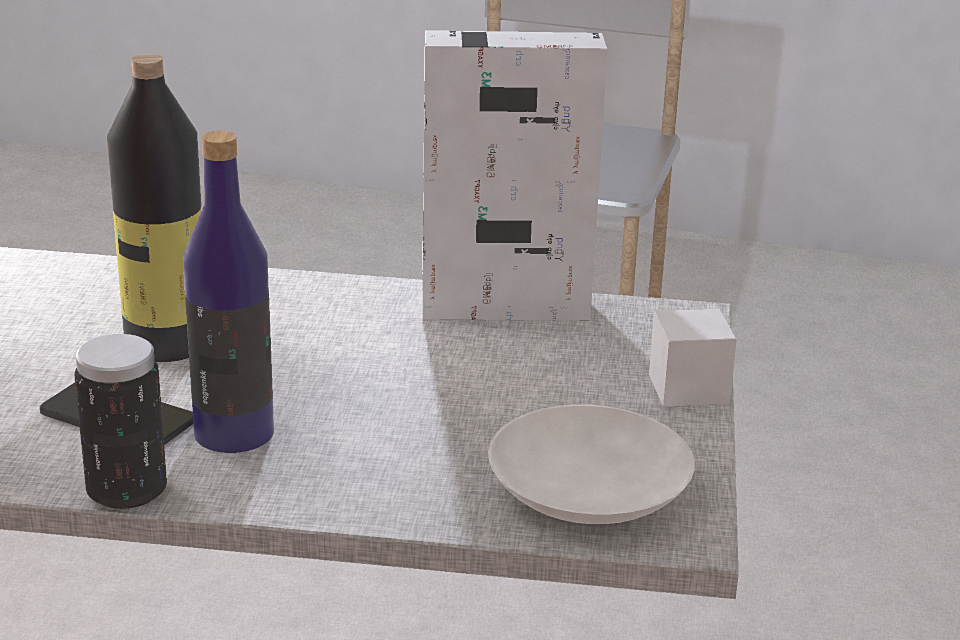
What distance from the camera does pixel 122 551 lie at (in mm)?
2793

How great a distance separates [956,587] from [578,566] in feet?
5.13

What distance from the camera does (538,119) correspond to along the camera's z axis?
167.6cm

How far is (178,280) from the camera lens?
1.64 m

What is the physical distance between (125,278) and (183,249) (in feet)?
0.23

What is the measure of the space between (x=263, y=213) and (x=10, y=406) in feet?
8.28

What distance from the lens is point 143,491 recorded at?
1.43 metres

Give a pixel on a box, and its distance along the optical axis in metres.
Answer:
[511,174], 1.703 metres

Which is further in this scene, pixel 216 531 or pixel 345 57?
pixel 345 57

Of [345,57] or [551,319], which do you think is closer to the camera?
[551,319]

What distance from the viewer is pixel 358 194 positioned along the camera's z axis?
13.827ft

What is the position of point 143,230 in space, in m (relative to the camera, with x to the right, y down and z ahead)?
(-0.333, -0.089, 1.611)

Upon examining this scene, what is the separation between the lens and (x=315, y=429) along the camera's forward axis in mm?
1567

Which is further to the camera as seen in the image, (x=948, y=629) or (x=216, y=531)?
(x=948, y=629)

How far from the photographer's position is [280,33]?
4126mm

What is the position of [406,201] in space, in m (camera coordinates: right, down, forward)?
(-0.189, -0.304, 4.181)

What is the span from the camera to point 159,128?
1.57 metres

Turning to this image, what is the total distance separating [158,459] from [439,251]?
0.43 metres
